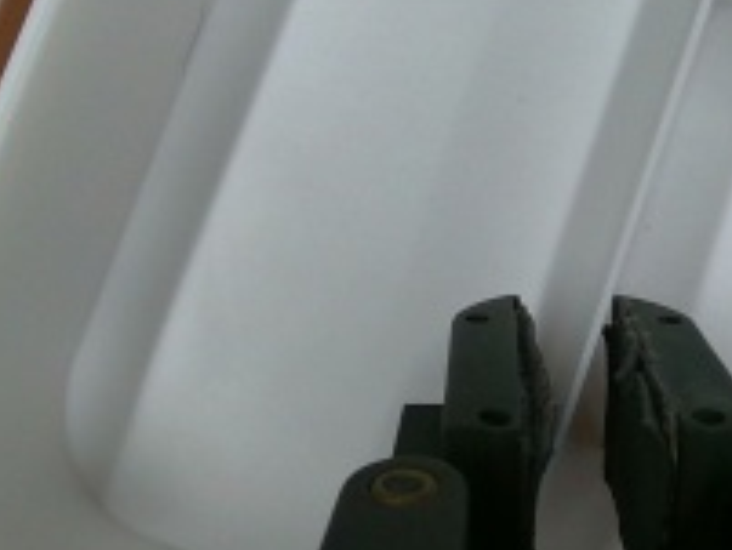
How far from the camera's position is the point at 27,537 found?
10.7 centimetres

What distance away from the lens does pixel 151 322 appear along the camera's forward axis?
0.126 meters

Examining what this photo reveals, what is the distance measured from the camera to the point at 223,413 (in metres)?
0.121

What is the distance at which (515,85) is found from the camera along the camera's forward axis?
0.387ft

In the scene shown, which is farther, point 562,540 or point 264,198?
point 264,198

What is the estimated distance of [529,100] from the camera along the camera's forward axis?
117 millimetres

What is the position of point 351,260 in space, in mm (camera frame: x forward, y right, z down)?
(120, -2, -2)

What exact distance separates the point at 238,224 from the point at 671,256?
6.5 cm

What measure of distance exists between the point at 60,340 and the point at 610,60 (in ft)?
0.297

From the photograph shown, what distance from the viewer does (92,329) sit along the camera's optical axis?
128 millimetres

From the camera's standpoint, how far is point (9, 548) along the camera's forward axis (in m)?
0.103

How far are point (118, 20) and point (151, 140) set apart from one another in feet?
0.061

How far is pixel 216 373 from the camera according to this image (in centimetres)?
12.2

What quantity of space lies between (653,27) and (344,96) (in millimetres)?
48

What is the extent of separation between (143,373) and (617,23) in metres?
0.088

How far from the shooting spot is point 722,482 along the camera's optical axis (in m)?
0.067

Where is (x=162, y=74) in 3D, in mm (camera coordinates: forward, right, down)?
(127, -30, -30)

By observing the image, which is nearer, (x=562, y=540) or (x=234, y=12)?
(x=562, y=540)

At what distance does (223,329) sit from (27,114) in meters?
0.038

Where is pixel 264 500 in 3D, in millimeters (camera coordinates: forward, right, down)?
(112, -14, 32)

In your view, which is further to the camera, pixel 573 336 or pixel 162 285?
pixel 162 285
